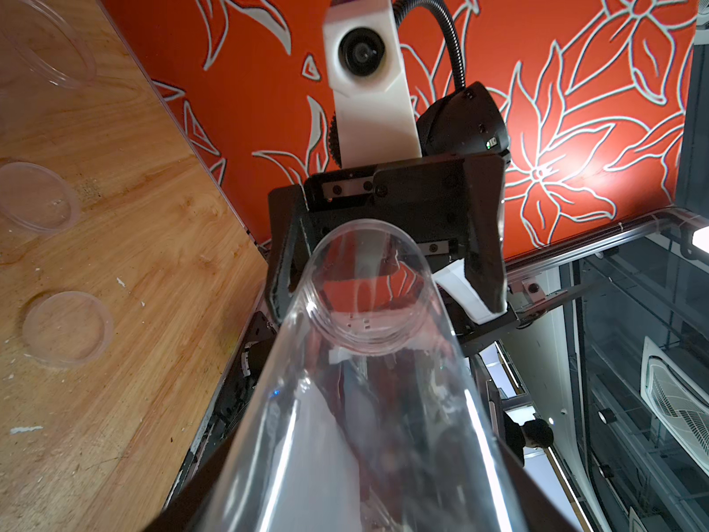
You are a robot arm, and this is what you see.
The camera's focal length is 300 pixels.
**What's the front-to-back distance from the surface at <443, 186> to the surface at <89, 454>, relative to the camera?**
10.8 centimeters more distance.

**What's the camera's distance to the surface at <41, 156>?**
It's 30.8 centimeters away.

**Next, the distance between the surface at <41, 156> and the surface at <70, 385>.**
My estimate is 22.2 centimeters.

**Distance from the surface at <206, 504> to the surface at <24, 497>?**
~28.5 centimeters

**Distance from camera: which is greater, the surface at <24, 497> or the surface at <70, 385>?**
My answer is the surface at <70, 385>.

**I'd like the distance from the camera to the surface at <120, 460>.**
Estimated at 29.0 centimeters.

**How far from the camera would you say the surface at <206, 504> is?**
It's 6.9 centimeters away.

